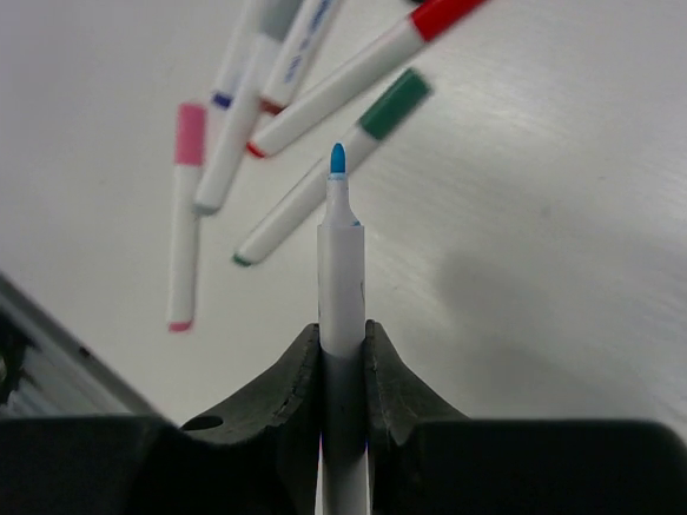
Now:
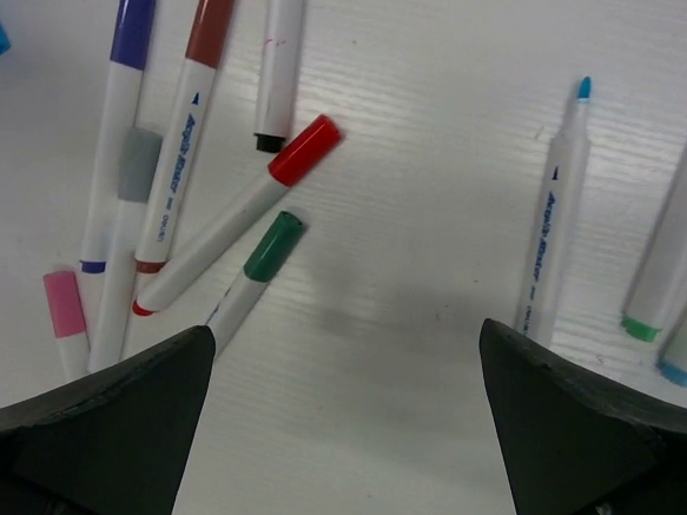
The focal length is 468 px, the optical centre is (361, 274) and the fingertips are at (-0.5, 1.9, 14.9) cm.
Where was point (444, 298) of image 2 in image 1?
[559, 194]
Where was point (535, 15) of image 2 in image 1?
out of view
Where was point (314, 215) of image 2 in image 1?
[443, 78]
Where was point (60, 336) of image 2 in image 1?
[178, 165]
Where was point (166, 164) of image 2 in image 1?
[310, 5]
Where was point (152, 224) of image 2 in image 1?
[283, 63]
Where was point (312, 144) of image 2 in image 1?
out of view
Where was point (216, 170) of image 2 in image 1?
[357, 18]
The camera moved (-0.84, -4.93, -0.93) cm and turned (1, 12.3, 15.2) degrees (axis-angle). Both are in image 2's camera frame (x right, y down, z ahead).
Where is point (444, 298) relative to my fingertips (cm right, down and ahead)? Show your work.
Match in image 1: (559, 194)
Lens distortion: small
Without the rotation = (559, 194) rotated by (-1, -12.3, -15.2) degrees = (425, 173)
Disparity in y = 173 - 298 = -125 px
Pixels from centre = 173 - 274 = -101 px
Depth = (focal length * move down - pixels from centre * move ahead) / disparity = (468 * (-4.93) - (-101) * (-0.93)) / (-125) = (-2307.24 - 93.93) / (-125) = -2401.17 / (-125) = 19.2 cm
Right of the camera = (x - centre x) * depth / focal length = (444 - 361) * 19.2 / 468 = 3.4 cm
Down from the camera = (y - centre y) * depth / focal length = (298 - 274) * 19.2 / 468 = 1.0 cm
From the fingertips = (right, down, depth) - fingertips = (3.4, 1.0, 19.2) - (-0.5, 1.9, 14.9) = (3.9, -0.9, 4.3) cm
Would the fingertips close on that exact spot? no
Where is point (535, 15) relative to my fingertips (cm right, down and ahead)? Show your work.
Match in image 1: out of view, so can't triangulate
Estimated depth ≈ 16.2 cm
Right of the camera ≈ 6.1 cm
Down from the camera ≈ -9.1 cm
From the fingertips = (right, down, depth) - fingertips = (6.1, -9.1, 16.2) - (-0.5, 1.9, 14.9) = (6.6, -11.0, 1.3) cm
Would the fingertips close on that exact spot? no
